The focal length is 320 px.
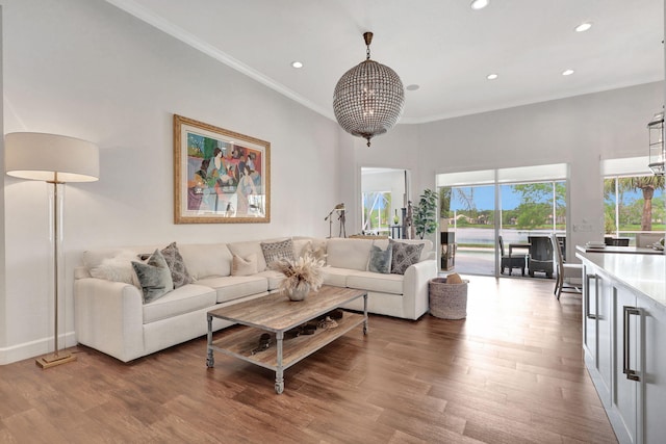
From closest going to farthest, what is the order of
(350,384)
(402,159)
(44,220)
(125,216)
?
(350,384)
(44,220)
(125,216)
(402,159)

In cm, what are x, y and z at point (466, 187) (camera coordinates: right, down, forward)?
(284, -73, 677)

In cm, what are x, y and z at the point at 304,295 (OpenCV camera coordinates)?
(-25, 65, 279)

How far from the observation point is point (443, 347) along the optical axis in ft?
9.25

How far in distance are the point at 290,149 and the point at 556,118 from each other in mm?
4826

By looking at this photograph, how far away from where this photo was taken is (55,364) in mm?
2479

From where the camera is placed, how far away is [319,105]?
604cm

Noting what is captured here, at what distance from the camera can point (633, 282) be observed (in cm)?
133

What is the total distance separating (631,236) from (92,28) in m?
8.17

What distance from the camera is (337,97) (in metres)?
2.82

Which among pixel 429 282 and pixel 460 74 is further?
pixel 460 74

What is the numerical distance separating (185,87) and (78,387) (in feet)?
10.6

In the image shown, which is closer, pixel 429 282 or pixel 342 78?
pixel 342 78

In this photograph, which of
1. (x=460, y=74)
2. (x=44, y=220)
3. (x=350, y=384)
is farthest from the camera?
(x=460, y=74)

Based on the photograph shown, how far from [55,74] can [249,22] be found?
6.24 feet

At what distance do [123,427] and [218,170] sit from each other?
10.3ft

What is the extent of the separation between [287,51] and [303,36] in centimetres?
41

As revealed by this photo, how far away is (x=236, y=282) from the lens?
3.43m

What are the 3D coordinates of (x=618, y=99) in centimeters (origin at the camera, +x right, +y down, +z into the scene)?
(479, -206, 533)

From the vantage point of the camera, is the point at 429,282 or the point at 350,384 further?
the point at 429,282

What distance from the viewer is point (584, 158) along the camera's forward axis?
5602 mm

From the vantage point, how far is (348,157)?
671 centimetres

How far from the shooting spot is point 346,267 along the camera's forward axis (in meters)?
4.51
